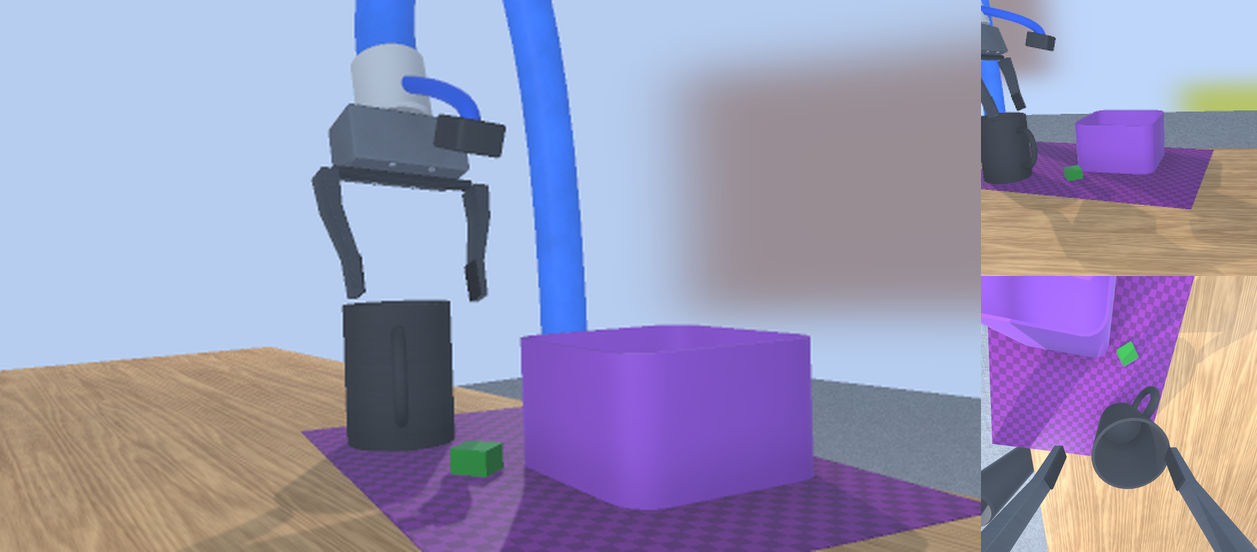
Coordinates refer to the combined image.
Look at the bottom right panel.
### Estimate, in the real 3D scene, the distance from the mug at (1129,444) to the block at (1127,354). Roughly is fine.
approximately 6 inches

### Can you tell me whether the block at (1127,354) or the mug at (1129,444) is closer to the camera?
the block

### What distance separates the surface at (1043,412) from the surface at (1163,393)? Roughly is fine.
approximately 8 inches

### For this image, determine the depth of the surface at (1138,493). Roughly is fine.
approximately 10 inches

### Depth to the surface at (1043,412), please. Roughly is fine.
approximately 8 inches

